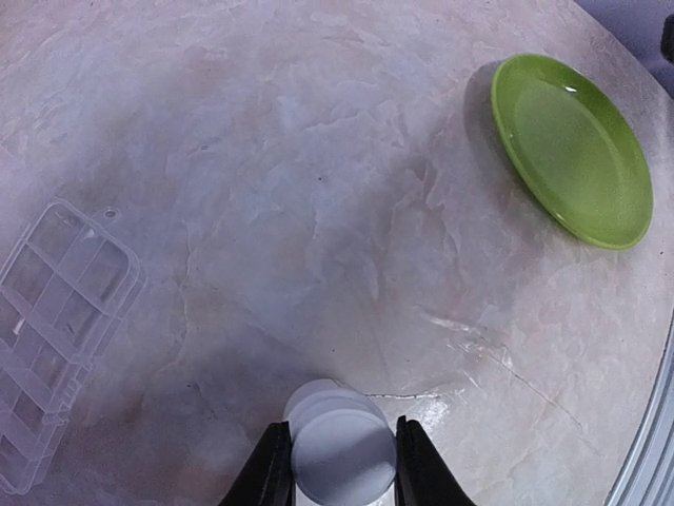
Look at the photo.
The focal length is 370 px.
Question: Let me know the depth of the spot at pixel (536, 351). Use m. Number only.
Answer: 0.172

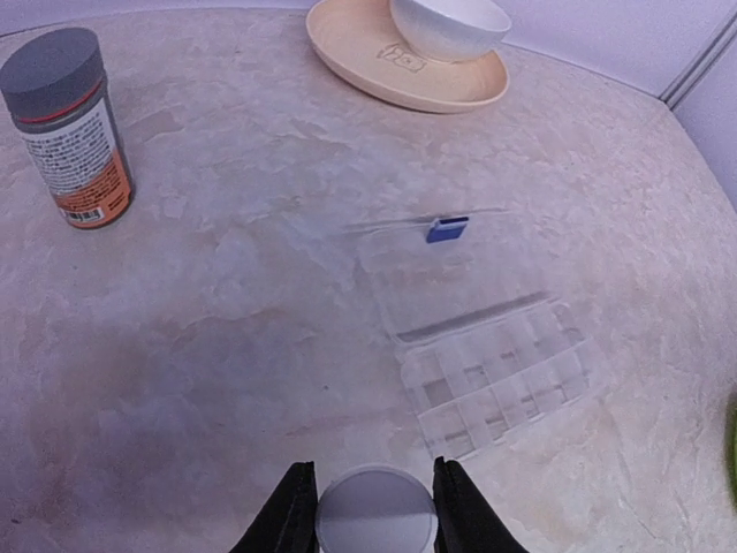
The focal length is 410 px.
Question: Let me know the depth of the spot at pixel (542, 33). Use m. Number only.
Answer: 0.474

